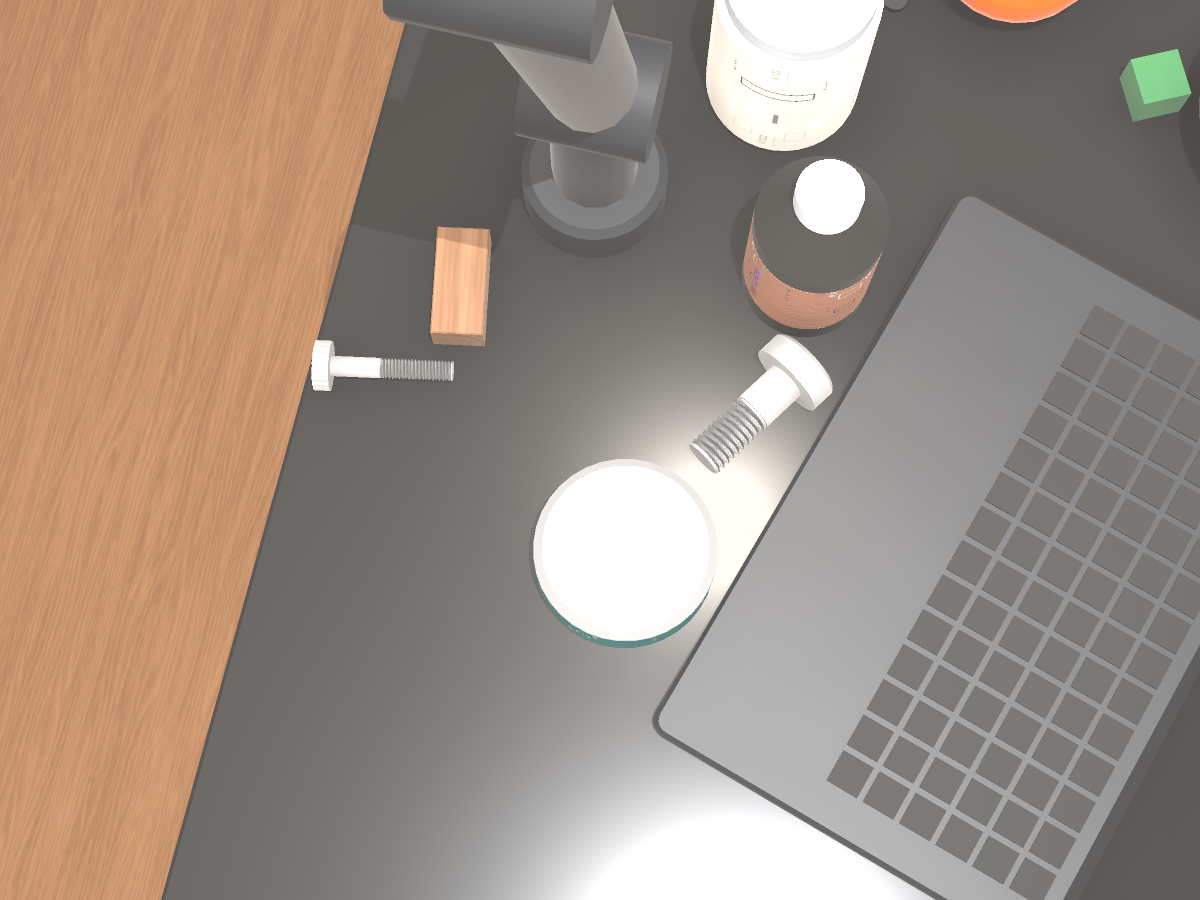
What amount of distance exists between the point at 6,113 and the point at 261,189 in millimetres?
222

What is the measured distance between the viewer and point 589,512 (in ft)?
3.287

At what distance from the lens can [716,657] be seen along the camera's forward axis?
101.1 centimetres

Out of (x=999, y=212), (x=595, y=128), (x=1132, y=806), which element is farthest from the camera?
(x=999, y=212)

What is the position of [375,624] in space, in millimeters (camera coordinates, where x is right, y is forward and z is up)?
(-106, 1026, -82)

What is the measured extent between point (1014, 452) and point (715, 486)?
0.467 feet

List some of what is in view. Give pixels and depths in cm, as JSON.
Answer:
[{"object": "can", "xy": [625, 553], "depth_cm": 99.8}, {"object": "bottle", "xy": [813, 245], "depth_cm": 95.6}]

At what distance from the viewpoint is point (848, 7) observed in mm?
958

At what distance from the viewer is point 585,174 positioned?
0.988 metres

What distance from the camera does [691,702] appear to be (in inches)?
39.62

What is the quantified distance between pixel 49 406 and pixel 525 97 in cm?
91.9

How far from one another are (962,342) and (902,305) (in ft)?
0.110

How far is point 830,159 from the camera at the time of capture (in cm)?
94.2

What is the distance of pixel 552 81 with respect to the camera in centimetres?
74.2

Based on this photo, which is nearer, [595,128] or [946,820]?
[595,128]

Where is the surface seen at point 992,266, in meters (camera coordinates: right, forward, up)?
(0.189, 1.051, 0.089)

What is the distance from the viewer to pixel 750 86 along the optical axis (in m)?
1.004

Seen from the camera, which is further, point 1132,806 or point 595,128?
point 1132,806
